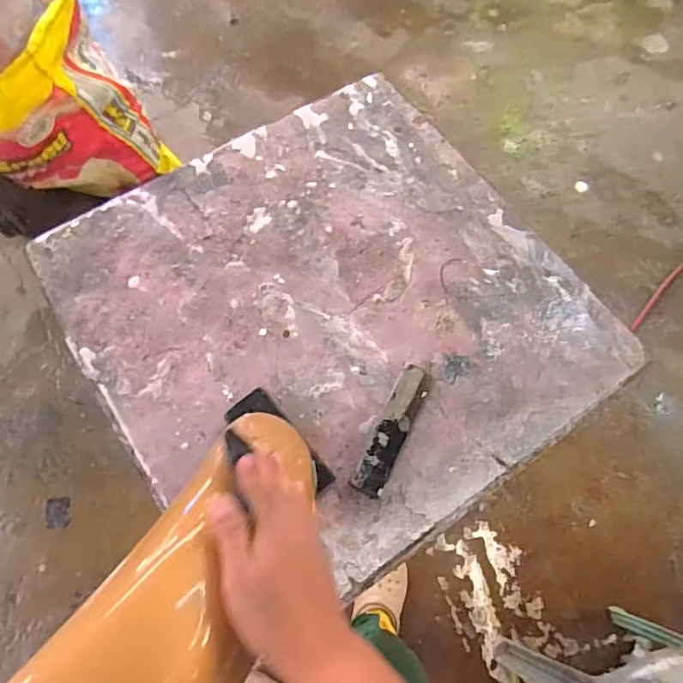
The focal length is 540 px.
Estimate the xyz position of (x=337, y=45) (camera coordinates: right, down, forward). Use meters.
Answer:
(-0.013, -0.972, 1.763)

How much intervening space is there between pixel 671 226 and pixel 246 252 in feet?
4.778

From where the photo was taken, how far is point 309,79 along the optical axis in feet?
5.637

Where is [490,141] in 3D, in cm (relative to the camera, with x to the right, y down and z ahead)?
(47.4, -63.8, 171.3)

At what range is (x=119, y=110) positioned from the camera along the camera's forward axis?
1333mm

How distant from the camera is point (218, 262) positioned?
717mm

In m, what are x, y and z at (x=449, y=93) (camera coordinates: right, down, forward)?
(0.355, -0.815, 1.771)

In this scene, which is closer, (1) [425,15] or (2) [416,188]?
(2) [416,188]

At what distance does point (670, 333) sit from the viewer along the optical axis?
4.786ft

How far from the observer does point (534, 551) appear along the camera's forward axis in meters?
1.266

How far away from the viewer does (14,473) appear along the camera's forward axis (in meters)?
1.272

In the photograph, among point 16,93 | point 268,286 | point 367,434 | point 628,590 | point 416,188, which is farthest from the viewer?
point 628,590

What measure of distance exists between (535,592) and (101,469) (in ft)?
3.444

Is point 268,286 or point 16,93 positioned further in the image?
point 16,93

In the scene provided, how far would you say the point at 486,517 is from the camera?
127.3 cm

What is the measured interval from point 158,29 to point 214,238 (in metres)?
1.531

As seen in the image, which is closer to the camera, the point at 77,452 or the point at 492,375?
the point at 492,375

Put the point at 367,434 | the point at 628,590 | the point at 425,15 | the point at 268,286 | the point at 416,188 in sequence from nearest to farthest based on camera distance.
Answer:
1. the point at 367,434
2. the point at 268,286
3. the point at 416,188
4. the point at 628,590
5. the point at 425,15

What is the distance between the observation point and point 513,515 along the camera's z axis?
1.282 meters

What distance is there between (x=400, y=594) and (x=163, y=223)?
2.994 ft

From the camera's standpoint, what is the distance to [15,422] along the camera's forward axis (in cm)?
131.5

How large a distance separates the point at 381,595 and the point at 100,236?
908 mm

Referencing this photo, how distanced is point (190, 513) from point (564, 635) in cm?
113.0
